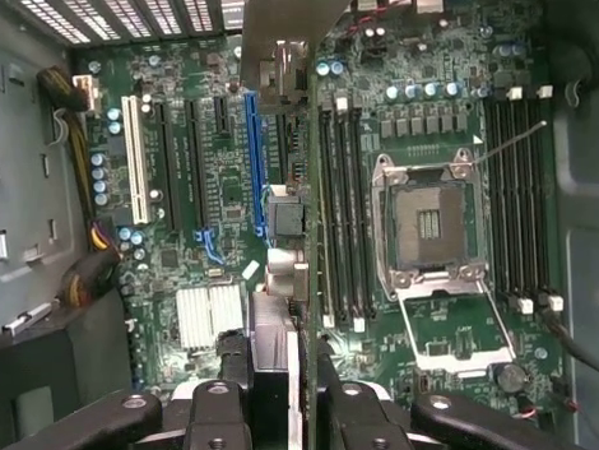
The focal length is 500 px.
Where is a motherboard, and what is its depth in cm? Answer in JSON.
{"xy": [432, 223], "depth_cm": 34.8}
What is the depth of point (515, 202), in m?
0.346
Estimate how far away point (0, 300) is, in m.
0.225
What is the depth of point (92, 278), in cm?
28.5
